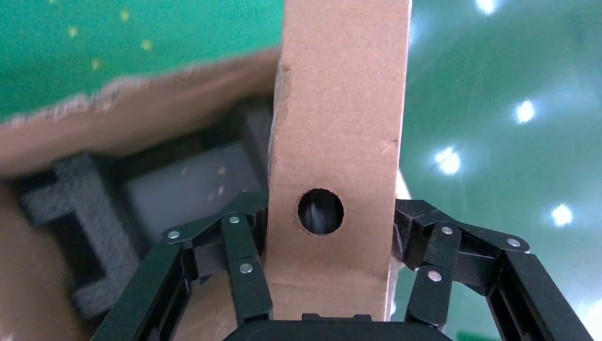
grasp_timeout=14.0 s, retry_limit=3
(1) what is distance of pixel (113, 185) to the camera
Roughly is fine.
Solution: About 45 centimetres.
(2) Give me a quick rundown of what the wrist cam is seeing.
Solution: The black two-fingered gripper is closed around a brown piece of cardboard with a round hole in it. On the left there's an open brown box with dark padding inside. The surface behind is green, and shiny on the right with bright light reflections.
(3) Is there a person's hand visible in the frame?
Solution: No, there's no hand in view.
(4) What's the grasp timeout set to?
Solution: The grasp timeout is 14.0 s.
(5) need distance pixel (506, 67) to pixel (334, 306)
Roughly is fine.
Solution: roughly 81 centimetres
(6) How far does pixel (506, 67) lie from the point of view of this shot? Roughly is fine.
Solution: I'd say 72 centimetres.
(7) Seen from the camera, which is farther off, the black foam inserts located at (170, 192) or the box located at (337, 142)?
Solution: The black foam inserts.
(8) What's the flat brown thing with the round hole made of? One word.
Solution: Cardboard
